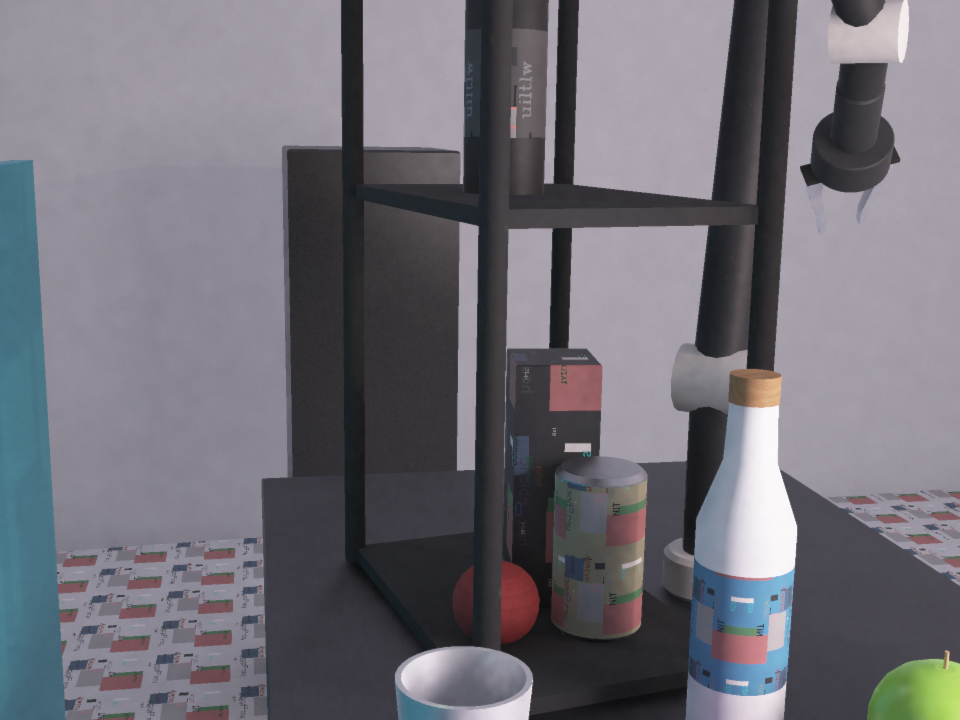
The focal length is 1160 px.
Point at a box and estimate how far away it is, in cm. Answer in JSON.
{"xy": [542, 444], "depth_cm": 86.7}
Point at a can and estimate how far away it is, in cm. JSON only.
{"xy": [598, 548], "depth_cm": 81.5}
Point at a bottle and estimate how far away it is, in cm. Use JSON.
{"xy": [743, 567], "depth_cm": 68.2}
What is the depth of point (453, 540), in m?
1.04
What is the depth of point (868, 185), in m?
1.18
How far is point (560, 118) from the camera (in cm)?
100.8
